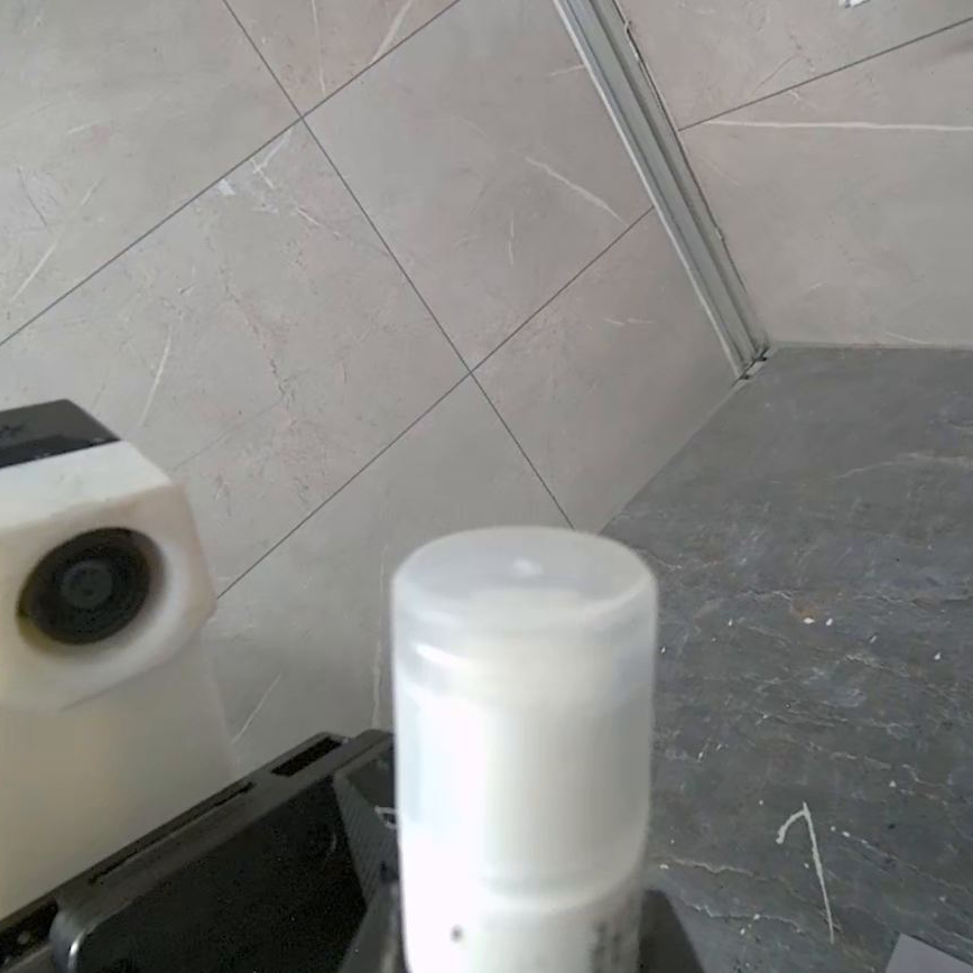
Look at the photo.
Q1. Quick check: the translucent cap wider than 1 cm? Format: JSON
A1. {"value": true}

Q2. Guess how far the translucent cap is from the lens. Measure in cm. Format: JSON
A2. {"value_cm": 6.6}

